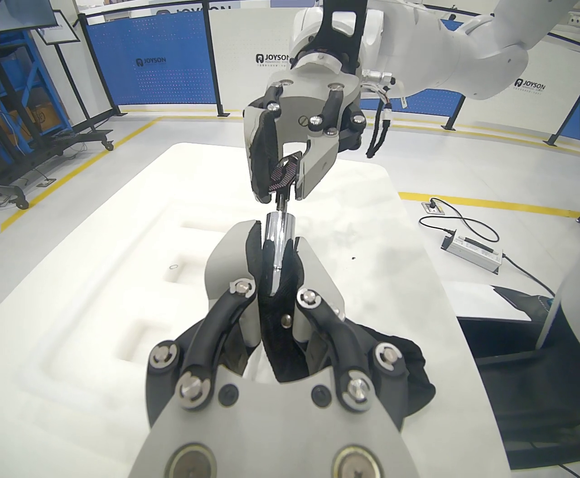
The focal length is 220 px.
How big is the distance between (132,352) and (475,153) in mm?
2978

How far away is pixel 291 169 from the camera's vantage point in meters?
0.14

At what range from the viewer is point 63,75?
2.16 meters

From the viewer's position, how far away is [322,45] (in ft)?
0.59

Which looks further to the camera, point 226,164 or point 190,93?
point 190,93

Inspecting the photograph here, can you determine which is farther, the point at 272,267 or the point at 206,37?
the point at 206,37

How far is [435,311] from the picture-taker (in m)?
0.28

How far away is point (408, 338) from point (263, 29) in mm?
3111

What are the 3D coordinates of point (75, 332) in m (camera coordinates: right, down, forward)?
(-0.207, 0.092, 0.208)

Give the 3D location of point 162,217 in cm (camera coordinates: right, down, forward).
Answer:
(-18.0, -3.9, 33.6)

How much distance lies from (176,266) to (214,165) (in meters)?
0.34

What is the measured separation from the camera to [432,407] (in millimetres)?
200

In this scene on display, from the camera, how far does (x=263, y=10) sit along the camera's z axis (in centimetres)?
208.8

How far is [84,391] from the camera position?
0.17m

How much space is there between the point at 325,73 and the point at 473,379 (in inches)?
13.33

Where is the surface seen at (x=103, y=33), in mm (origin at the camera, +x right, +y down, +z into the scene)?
(-2086, -2524, 2305)

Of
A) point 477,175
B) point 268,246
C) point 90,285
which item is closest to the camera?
point 268,246

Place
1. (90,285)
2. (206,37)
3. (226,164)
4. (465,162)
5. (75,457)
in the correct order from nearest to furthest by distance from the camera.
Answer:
(75,457)
(90,285)
(226,164)
(465,162)
(206,37)

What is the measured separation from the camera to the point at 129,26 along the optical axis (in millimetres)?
2254

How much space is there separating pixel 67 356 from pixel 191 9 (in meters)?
3.35

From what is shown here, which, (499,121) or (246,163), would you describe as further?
(499,121)

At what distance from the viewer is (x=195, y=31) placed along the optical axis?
2.26m

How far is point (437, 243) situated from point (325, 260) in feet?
3.95
